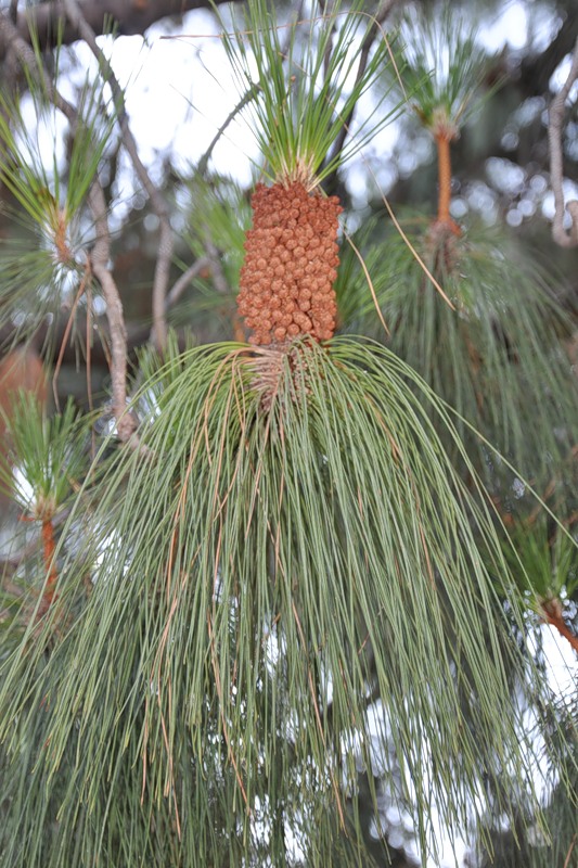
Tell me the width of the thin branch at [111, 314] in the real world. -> 1.1 cm
